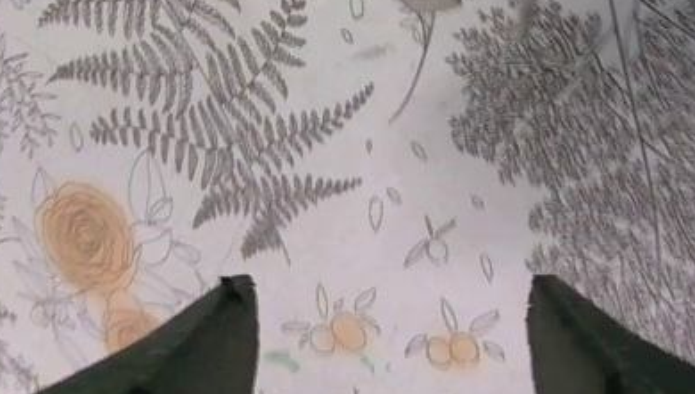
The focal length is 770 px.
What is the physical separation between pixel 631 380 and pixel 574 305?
31mm

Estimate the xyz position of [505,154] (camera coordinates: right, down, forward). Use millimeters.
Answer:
(43, -11, 206)

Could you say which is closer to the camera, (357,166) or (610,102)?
(610,102)

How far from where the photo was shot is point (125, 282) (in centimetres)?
27.0

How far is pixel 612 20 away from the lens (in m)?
0.186

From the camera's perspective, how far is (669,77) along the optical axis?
184 millimetres

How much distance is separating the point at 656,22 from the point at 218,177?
13.5cm

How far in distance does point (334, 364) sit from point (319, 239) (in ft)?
0.139

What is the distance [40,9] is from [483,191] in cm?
15.2

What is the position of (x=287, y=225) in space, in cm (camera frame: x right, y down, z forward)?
(-1.8, 0.9, 23.8)

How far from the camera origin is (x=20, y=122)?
0.266 m

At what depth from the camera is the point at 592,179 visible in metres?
0.198

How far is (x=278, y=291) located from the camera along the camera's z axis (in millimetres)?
247

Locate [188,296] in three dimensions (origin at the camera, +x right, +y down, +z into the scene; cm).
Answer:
(-5.3, 3.3, 26.1)

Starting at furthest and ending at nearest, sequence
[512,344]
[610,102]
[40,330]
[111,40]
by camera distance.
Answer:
1. [40,330]
2. [111,40]
3. [512,344]
4. [610,102]

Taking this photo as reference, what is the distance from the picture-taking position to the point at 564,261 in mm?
208

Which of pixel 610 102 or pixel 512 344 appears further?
pixel 512 344

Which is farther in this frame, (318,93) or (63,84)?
(63,84)

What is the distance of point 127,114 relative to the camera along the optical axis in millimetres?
249

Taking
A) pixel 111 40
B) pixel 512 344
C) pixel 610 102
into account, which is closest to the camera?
pixel 610 102

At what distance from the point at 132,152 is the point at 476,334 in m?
0.123

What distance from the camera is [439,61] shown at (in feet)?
0.674
